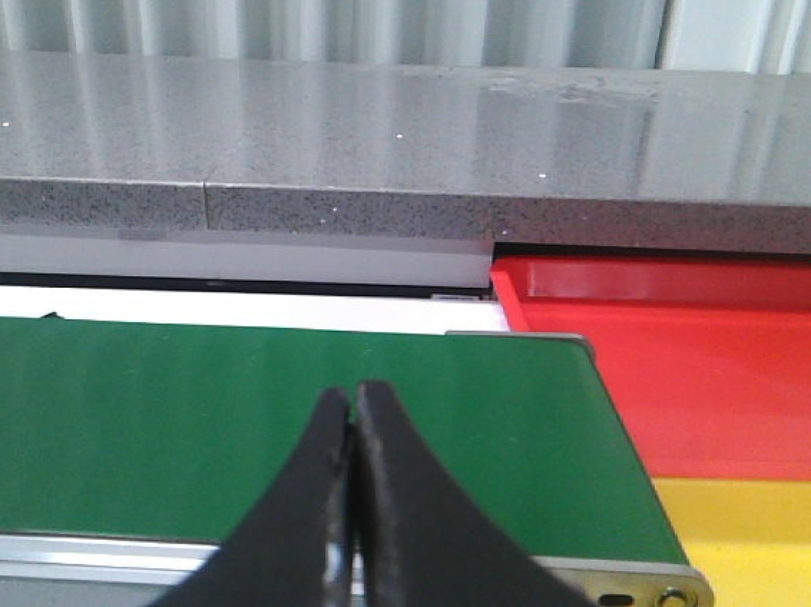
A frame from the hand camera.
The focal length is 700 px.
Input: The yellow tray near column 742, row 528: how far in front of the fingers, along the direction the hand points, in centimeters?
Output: 17.3 cm
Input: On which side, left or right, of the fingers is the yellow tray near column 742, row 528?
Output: right
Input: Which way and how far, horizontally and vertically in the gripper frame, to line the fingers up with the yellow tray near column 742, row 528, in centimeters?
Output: 18.3 cm right and 17.3 cm down
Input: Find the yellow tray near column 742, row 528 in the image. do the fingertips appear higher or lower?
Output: higher
